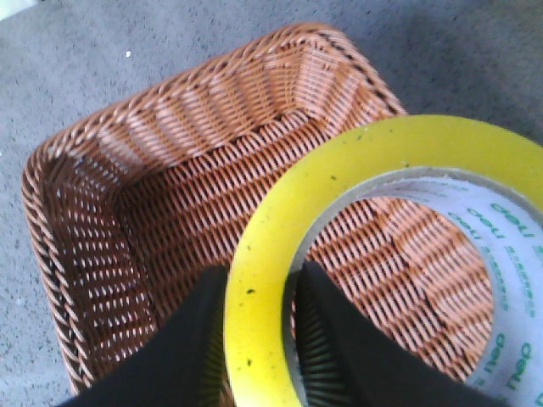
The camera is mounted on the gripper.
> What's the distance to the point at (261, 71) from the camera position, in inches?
about 12.0 inches
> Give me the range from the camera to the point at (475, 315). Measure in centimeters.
about 24.7 centimeters
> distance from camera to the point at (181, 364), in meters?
about 0.067 meters
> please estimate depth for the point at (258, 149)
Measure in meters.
about 0.333 meters
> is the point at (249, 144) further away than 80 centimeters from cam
no
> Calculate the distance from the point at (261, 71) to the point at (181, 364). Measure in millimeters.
about 263 millimeters
